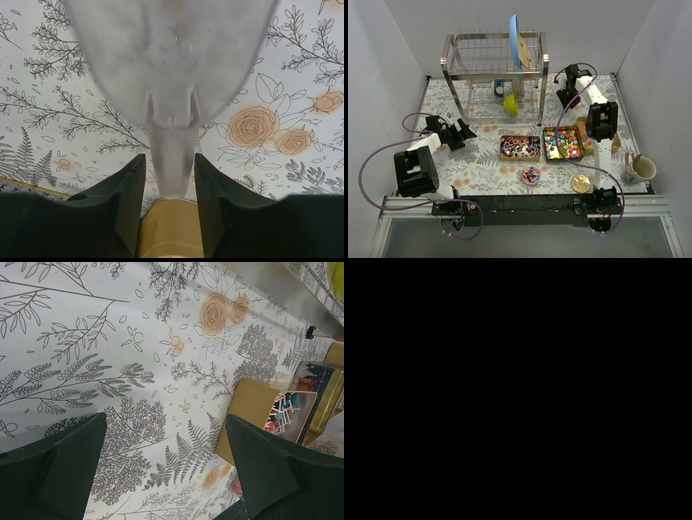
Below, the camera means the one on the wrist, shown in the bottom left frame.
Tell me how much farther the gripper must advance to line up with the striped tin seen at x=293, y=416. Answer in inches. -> Looks like 5.4 inches.
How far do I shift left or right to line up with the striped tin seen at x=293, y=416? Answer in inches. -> About 9.3 inches right.
